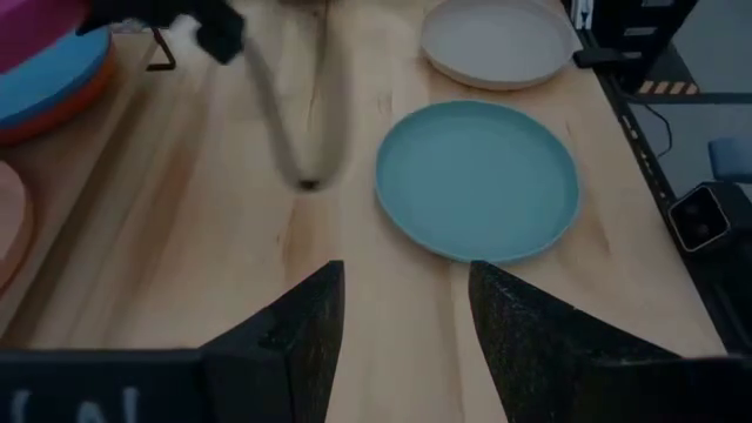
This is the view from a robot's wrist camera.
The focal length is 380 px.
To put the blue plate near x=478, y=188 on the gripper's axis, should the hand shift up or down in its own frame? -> down
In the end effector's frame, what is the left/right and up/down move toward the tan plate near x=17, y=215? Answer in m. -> 0.281m to the left; 0.041m down
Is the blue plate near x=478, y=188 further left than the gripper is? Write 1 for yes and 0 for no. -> 0
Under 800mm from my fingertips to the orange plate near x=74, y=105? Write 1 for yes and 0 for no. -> 1
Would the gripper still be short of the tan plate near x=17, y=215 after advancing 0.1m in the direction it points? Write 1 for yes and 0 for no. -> 1
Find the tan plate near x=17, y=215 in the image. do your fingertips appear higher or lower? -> lower
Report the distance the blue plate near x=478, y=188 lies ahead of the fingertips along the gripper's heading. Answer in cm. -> 25.9cm
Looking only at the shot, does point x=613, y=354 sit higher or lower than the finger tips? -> lower
